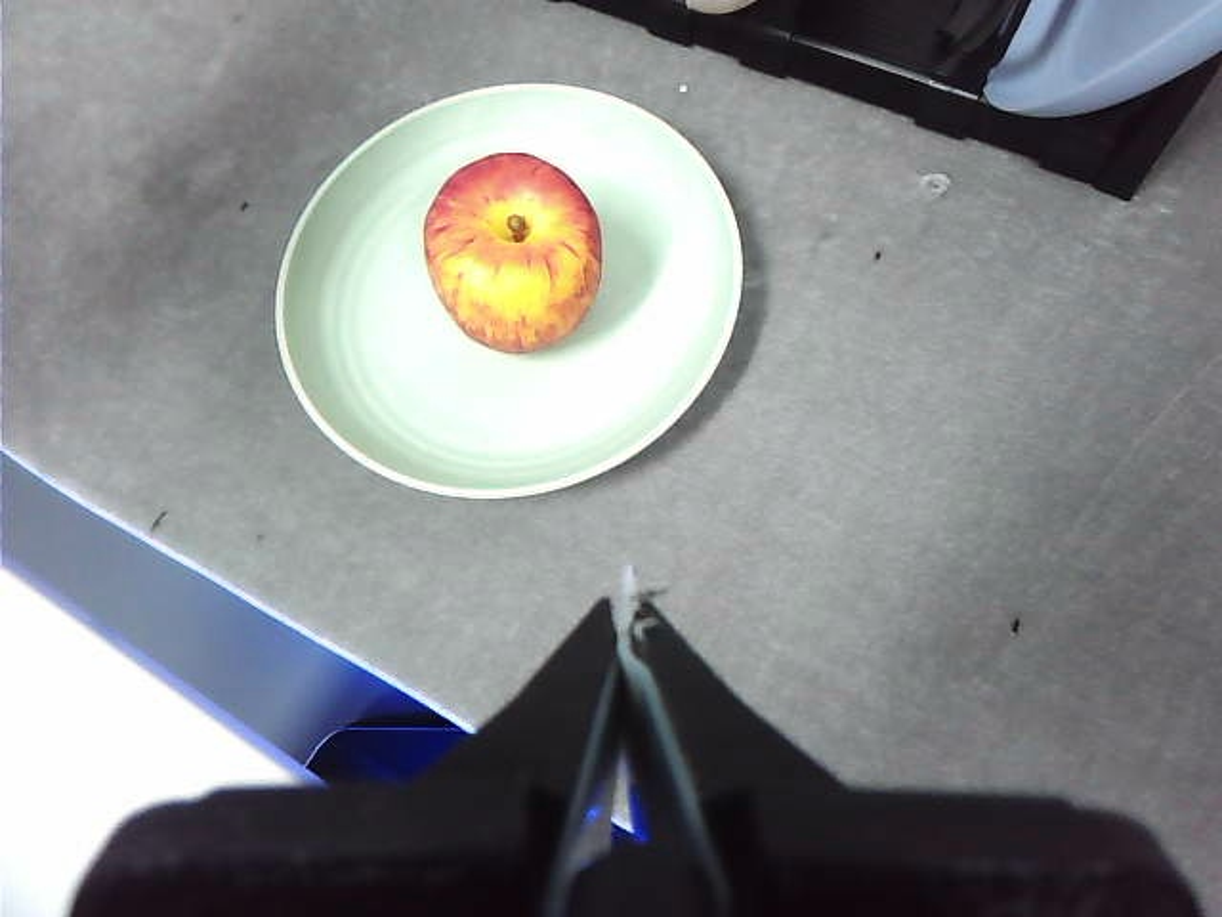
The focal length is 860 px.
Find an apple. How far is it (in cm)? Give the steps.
Pixel: (510, 224)
Edges: (512, 153), (512, 350)
Size in the image = 350 - 153 = 197 px
Actual size ≈ 7.5 cm
Distance from the camera = focal length × actual size / size in the image = 860 × 7.5 / 197 = 32.7 cm
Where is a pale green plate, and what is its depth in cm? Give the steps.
Pixel: (447, 415)
Edges: (277, 290), (739, 290)
Size in the image = 739 - 277 = 462 px
Actual size ≈ 19.7 cm
Distance from the camera = focal length × actual size / size in the image = 860 × 19.7 / 462 = 36.7 cm
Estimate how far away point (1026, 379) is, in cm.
35.4
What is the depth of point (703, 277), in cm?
37.5
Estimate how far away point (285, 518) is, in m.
0.364
